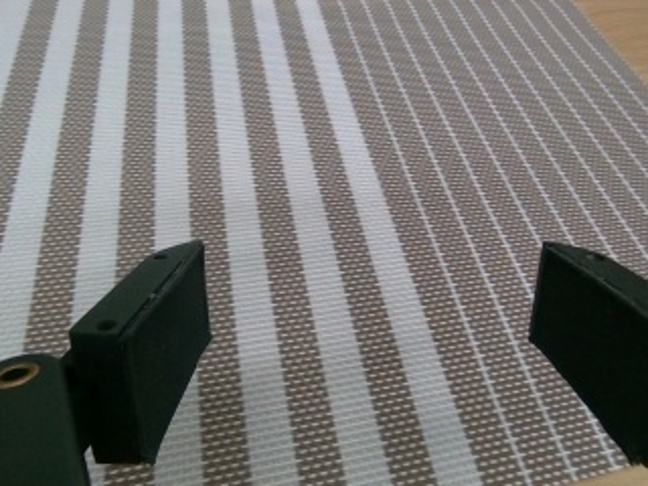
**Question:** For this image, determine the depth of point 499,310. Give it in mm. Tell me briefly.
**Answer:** Its depth is about 137 mm.

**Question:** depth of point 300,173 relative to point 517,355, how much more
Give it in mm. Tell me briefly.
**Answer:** My estimate is 32 mm.

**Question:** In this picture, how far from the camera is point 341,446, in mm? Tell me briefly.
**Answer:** I'd say 111 mm.

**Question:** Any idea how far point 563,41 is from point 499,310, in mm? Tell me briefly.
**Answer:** I get 172 mm.

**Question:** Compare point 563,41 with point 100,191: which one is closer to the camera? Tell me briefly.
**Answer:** Going with point 100,191.

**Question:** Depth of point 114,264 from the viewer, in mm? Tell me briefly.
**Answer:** Somewhere near 134 mm.

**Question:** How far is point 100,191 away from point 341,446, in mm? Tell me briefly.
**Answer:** It comes to 112 mm.

